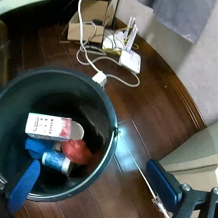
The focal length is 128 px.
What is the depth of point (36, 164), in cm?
10.2
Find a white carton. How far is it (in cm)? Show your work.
Position in the image: (47, 127)
Opposite edges: (47, 139), (50, 115)
Size in pixels = √((50 − 47)² + (139 − 115)²) = 24 px
Physical size ≈ 6.5 cm
Depth = focal length × physical size ÷ size in pixels = 128 × 6.5 ÷ 24 = 34.7 cm
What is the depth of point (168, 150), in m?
0.45
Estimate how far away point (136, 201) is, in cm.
37.2
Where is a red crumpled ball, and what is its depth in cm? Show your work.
Position in the image: (77, 151)
Opposite edges: (69, 140), (85, 164)
Size in pixels = √((85 − 69)² + (164 − 140)²) = 29 px
Physical size ≈ 7.4 cm
Depth = focal length × physical size ÷ size in pixels = 128 × 7.4 ÷ 29 = 32.7 cm
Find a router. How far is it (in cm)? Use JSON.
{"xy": [130, 61], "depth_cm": 55.1}
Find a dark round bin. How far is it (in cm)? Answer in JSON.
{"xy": [49, 79], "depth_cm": 25.1}
